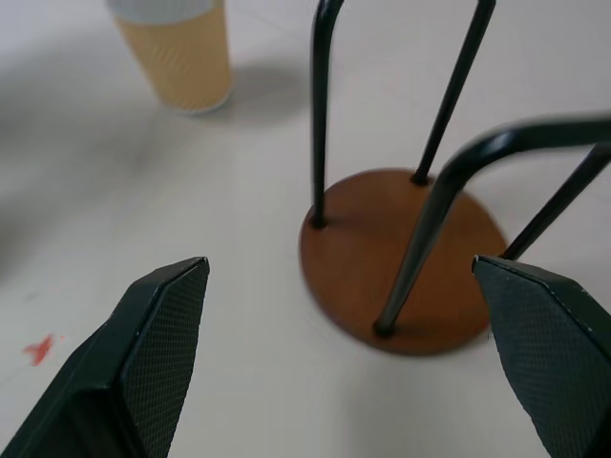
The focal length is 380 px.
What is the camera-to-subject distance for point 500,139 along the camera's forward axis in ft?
0.260

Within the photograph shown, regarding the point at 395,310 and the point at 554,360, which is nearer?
the point at 554,360

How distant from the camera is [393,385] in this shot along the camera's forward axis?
0.157 m

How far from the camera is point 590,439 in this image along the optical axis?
62mm

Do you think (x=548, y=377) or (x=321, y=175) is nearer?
(x=548, y=377)

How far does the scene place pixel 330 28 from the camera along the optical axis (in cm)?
12.1

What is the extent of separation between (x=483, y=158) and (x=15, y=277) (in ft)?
0.728

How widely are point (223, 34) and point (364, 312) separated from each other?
0.184 metres

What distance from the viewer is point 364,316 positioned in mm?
173

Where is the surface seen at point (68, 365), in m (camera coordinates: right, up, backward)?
(-0.038, -0.022, -0.061)

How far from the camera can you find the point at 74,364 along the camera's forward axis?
0.197ft

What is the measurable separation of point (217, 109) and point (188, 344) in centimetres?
21.3

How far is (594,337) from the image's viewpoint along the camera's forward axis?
0.062 m

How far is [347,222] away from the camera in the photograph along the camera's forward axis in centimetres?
20.2

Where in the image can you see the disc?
(398,256)

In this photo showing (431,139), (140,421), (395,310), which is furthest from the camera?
(431,139)

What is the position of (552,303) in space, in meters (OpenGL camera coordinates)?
(0.048, -0.014, -0.071)

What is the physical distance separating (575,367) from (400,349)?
0.103 metres
